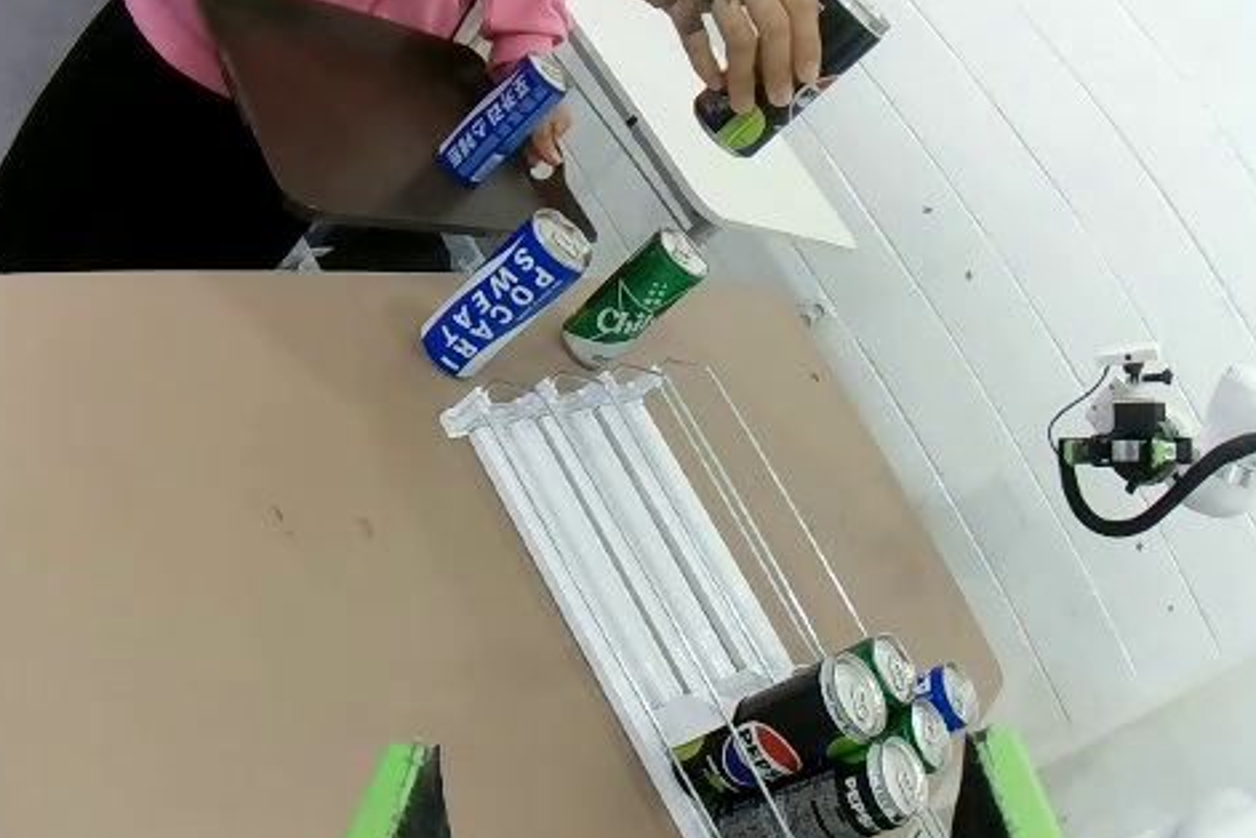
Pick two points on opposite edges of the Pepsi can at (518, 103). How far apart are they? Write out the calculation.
Actual size ≈ 13.1 cm
Edges: (454, 173), (556, 63)
Size in pixels = √((556 - 454)² + (173 - 63)²) = 150 px
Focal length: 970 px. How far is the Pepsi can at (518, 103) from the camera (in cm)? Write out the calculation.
Depth = focal length × actual size / size in pixels = 970 × 13.1 / 150 = 84.7 cm
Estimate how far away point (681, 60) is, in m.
1.489
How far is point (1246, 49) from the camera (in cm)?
144.0
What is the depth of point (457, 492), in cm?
62.0
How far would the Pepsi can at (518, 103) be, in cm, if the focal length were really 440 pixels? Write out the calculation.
Depth = focal length × actual size / size in pixels = 440 × 13.1 / 150 = 38.4 cm
